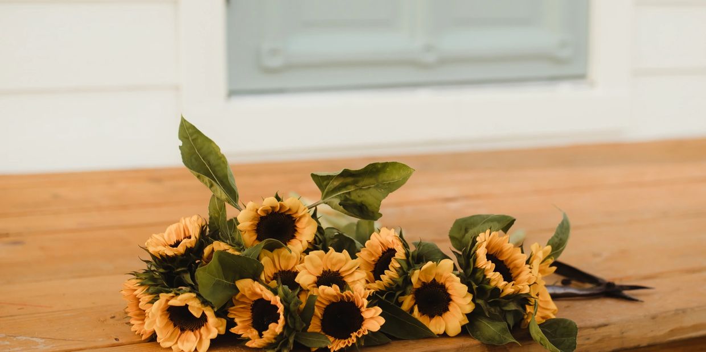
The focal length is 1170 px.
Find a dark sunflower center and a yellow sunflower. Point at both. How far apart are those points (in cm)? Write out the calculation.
Dark sunflower center: at (341, 319), depth ≈ 128.6 cm
Yellow sunflower: at (540, 286), depth ≈ 136.3 cm
Gap across the image ≈ 23.4 cm
Depth gap = 136.3 - 128.6 = 7.7 cm
Distance = sqrt(gap across the image^2 + depth gap^2) = sqrt(23.4^2 + 7.7^2) = 24.6 cm
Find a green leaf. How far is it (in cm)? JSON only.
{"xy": [361, 187], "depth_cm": 131.7}
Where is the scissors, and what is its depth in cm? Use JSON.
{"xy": [588, 280], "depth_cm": 156.5}
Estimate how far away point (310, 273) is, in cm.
129.4
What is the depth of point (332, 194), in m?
1.331
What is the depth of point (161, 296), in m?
1.264
